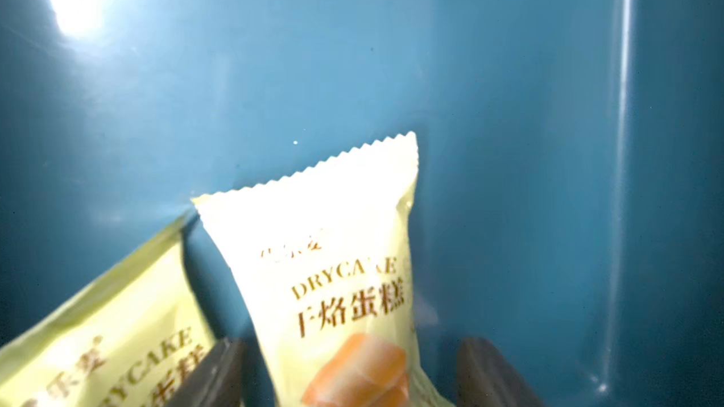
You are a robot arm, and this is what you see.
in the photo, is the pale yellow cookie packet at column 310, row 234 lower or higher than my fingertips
higher

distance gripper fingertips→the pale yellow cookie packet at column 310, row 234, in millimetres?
32 millimetres

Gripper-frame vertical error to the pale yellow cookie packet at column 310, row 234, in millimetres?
up by 28 millimetres

